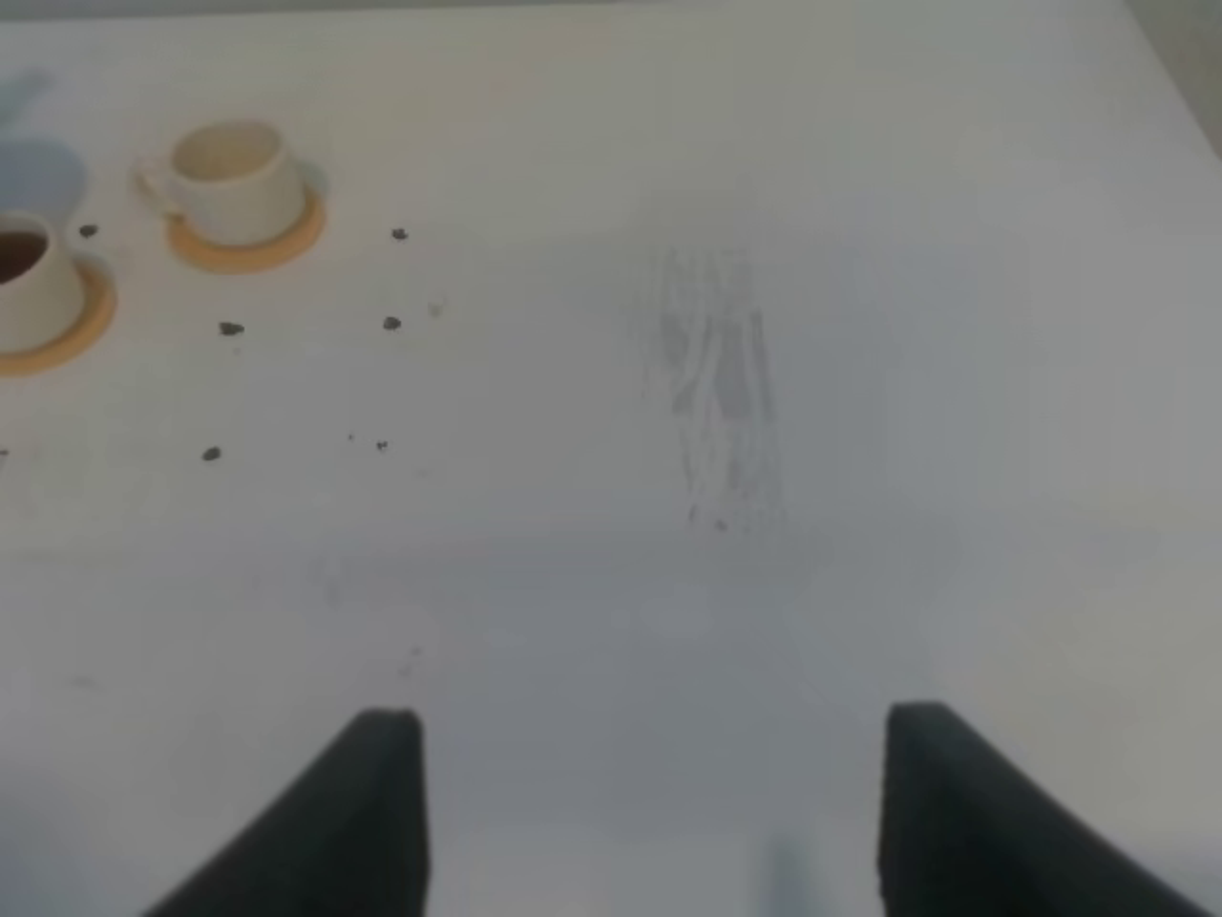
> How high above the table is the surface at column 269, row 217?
21 mm
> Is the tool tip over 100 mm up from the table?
Yes
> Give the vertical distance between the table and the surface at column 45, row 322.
21 mm
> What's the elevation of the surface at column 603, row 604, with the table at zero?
0 mm
